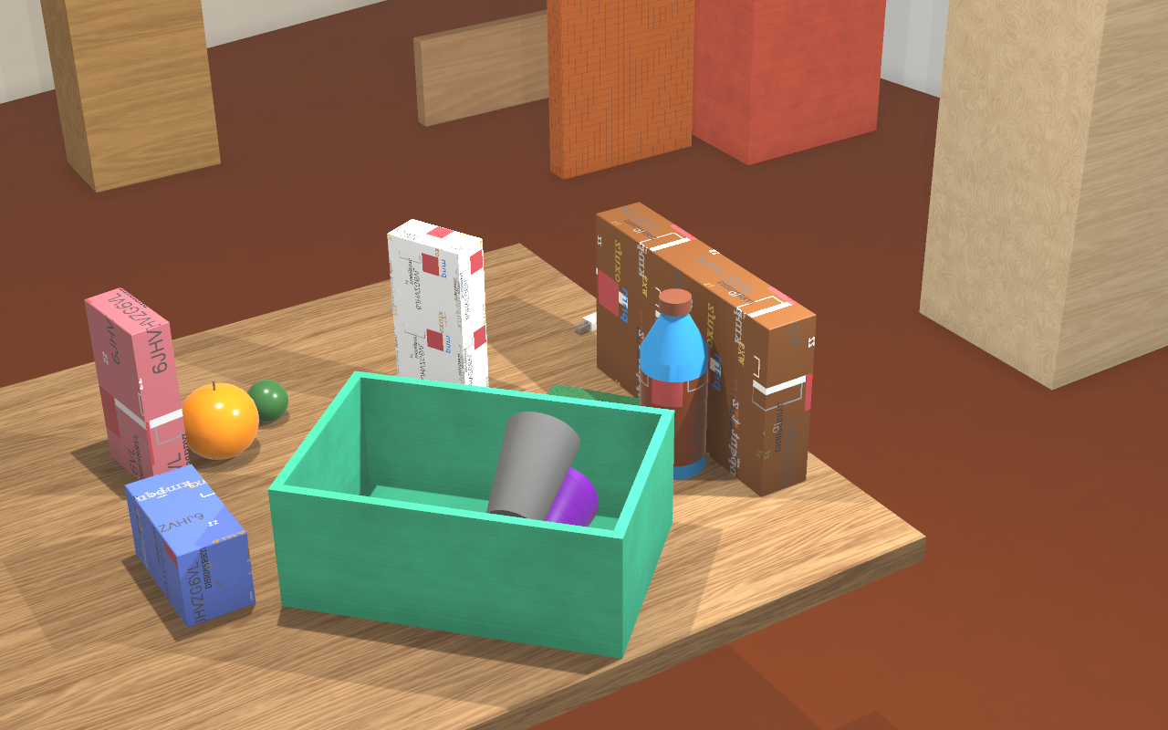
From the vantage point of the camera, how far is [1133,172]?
304.7cm

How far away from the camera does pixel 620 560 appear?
4.550ft

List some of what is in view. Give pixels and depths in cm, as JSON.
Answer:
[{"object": "cup", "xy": [532, 465], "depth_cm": 146.6}]

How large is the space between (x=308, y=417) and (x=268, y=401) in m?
0.051

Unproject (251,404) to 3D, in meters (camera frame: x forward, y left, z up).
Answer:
(1.689, 0.321, -0.038)

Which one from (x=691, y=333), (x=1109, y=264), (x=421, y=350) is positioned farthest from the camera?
(x=1109, y=264)

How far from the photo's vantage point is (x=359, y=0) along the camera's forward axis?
5.124 m

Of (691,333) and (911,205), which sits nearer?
(691,333)

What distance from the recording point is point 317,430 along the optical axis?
4.990ft

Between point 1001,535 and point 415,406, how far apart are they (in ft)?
4.840

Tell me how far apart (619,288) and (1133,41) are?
1.508 meters

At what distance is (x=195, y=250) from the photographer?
3.735 m

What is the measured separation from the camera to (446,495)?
1.639 meters

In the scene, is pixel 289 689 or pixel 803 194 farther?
pixel 803 194

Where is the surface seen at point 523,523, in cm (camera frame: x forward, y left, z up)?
(139.6, 4.8, -12.6)

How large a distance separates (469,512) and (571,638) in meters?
0.137

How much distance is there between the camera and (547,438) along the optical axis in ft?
4.852

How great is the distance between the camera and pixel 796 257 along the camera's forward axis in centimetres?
367.5
